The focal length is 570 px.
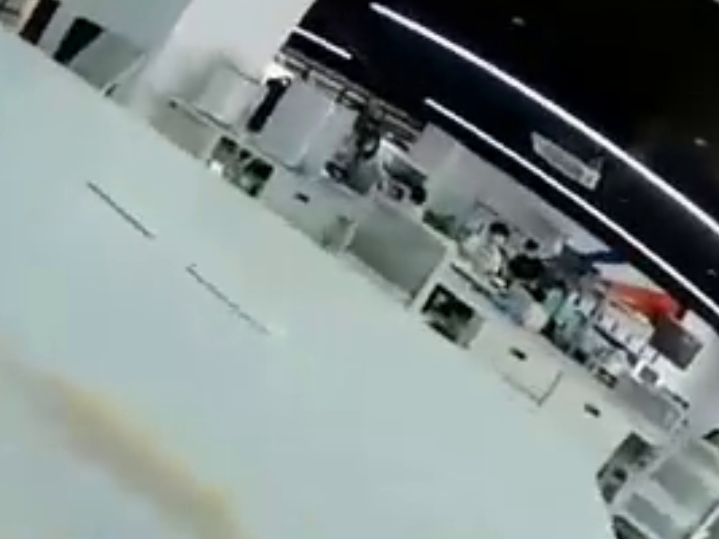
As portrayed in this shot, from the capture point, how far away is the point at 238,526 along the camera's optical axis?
0.26 m

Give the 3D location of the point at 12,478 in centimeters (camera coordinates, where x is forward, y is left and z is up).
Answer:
(19.0, 14.2, -8.2)

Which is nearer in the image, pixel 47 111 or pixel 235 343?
pixel 235 343

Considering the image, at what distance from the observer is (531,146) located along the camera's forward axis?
4973mm

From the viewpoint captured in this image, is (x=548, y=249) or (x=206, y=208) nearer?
(x=206, y=208)

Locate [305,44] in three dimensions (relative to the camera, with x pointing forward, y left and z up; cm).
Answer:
(545.6, 53.6, 229.2)

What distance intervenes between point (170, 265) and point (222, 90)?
2658mm

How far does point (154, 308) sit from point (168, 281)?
0.232 feet

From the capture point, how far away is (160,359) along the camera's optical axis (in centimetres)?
36.3

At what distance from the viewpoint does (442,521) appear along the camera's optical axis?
396 millimetres

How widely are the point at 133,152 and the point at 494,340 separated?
1880mm

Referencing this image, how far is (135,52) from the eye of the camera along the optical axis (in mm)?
1842

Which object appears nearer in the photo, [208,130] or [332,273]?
[332,273]

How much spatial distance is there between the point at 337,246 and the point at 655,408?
8.914 ft

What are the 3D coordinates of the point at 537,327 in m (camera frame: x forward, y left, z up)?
(3.242, -1.051, -0.331)

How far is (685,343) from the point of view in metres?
4.54

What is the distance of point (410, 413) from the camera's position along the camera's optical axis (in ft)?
1.91

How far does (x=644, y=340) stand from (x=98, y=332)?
5.16m

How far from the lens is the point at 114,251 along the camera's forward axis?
1.571ft

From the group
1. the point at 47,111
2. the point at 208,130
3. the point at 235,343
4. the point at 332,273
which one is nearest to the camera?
the point at 235,343

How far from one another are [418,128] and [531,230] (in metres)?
1.50

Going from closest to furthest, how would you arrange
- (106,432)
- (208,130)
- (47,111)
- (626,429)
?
(106,432), (47,111), (626,429), (208,130)

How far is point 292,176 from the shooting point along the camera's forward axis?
2.70m
